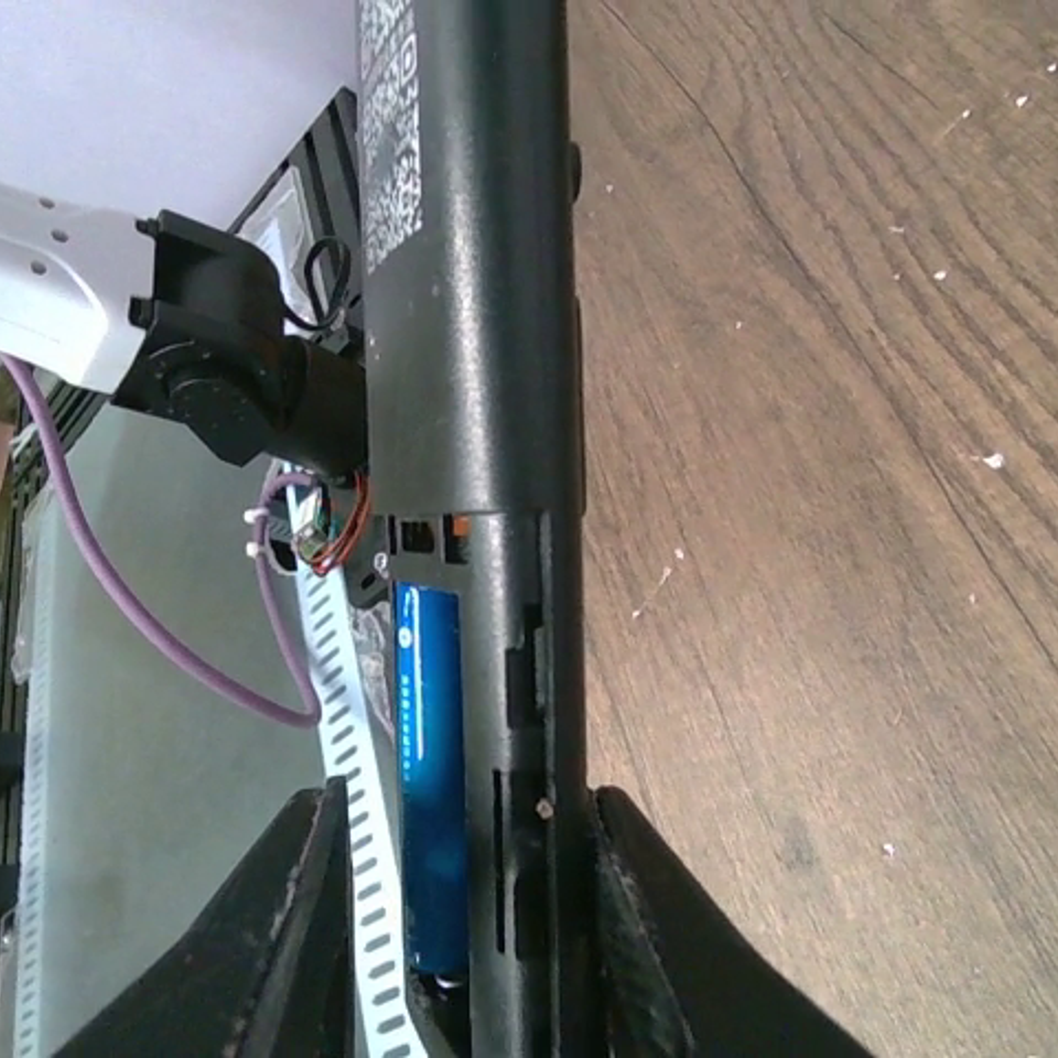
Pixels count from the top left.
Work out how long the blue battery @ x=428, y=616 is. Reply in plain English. Around 1.5 inches, longest side.
